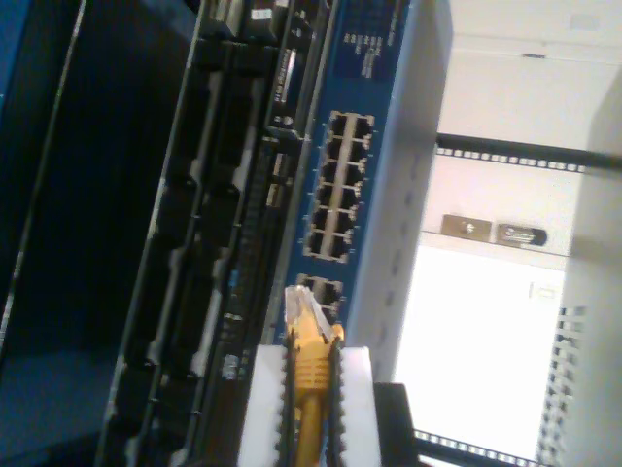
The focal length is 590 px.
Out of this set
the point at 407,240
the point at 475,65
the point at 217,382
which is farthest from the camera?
the point at 475,65

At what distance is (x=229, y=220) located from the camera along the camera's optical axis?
35.0 cm

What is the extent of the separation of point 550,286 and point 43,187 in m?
2.136

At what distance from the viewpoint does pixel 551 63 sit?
259.1cm

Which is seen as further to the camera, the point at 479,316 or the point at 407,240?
the point at 479,316

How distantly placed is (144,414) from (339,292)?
132 mm

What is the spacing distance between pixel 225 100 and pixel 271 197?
0.066 meters

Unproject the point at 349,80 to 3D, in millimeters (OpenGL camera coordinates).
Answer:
(19, 90, -354)

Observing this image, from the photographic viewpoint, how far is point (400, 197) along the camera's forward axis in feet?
1.368

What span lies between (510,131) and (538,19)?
0.479m

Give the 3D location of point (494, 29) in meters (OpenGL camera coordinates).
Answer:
(0.782, 0.897, -2.651)

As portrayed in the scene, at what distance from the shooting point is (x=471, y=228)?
95.02 inches

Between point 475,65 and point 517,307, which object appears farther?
point 475,65

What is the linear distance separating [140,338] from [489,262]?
2146mm

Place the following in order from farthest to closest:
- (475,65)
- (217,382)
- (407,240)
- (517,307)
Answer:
(475,65) > (517,307) > (407,240) > (217,382)

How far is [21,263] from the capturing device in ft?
1.304

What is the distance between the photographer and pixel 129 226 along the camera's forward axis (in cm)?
50.6

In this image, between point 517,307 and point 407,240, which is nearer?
point 407,240

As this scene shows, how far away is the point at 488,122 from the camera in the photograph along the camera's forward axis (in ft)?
8.601

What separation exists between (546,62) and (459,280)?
3.456ft

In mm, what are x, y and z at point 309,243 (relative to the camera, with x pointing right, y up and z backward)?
(-5, -7, -346)

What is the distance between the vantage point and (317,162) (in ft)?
1.156

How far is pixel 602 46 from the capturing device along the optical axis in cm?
247.9
